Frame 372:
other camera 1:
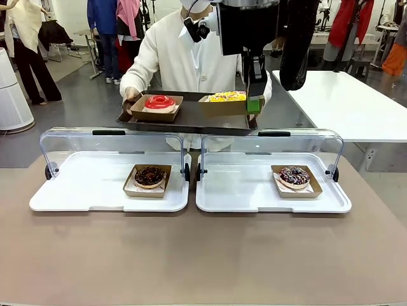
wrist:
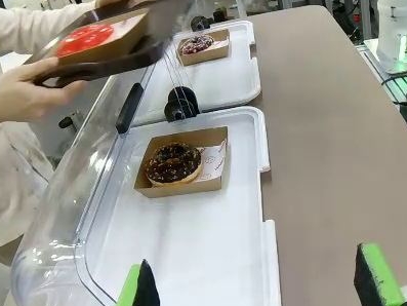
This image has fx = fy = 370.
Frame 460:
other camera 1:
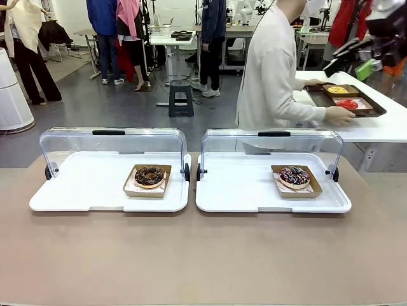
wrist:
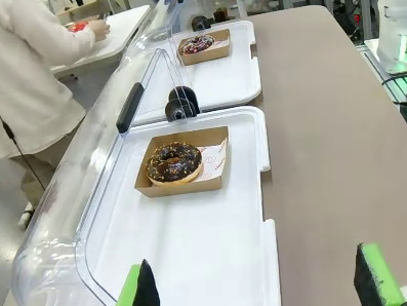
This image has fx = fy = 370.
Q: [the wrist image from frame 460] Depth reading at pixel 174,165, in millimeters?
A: It's roughly 585 mm from the lens.
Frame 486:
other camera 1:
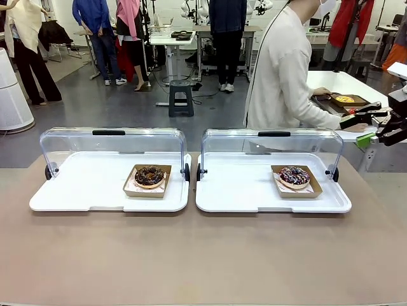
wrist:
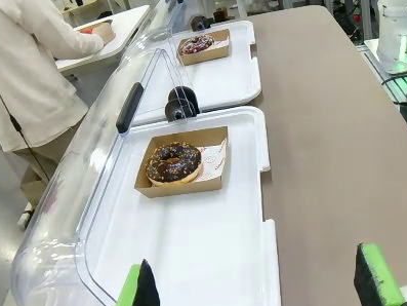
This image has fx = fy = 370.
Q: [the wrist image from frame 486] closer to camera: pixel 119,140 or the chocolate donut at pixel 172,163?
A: Closer: pixel 119,140
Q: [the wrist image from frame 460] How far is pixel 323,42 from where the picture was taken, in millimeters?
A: I'd say 871 mm.
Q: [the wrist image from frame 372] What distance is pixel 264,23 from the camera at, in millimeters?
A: It's roughly 1062 mm from the lens.
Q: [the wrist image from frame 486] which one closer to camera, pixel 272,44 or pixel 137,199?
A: Should be pixel 137,199.
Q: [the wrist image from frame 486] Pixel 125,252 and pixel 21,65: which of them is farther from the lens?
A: Pixel 21,65 lies farther out.
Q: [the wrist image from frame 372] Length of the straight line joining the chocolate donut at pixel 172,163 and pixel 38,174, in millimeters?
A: They're about 322 mm apart.
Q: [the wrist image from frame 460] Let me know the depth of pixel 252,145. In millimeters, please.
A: Pixel 252,145 sits about 613 mm away.
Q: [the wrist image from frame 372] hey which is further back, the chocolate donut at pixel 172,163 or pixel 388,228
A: The chocolate donut at pixel 172,163 is more distant.
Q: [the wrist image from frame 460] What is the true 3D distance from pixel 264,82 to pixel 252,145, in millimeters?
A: It's about 223 mm.
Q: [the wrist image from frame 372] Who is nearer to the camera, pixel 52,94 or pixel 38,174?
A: That's pixel 52,94.
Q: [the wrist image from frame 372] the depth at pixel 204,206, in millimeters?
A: Somewhere near 538 mm.
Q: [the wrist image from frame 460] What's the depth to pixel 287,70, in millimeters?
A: It's about 796 mm away.
